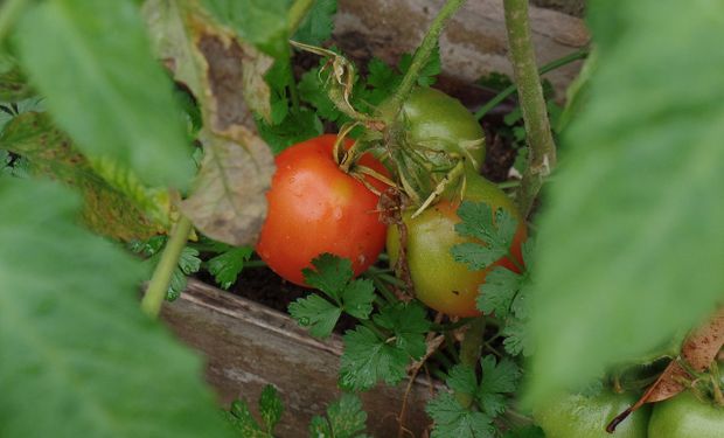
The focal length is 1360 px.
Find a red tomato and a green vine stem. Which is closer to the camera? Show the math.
Red tomato: at (319, 211), depth ≈ 60.5 cm
Green vine stem: at (541, 71), depth ≈ 75.3 cm
Compare the depths: 60.5 < 75.3
Closer: red tomato
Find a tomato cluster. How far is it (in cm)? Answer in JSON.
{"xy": [355, 217], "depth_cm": 61.4}
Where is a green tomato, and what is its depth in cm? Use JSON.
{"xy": [438, 244], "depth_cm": 62.1}
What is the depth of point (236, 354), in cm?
77.5
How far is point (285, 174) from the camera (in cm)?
60.9
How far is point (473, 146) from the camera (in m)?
0.65
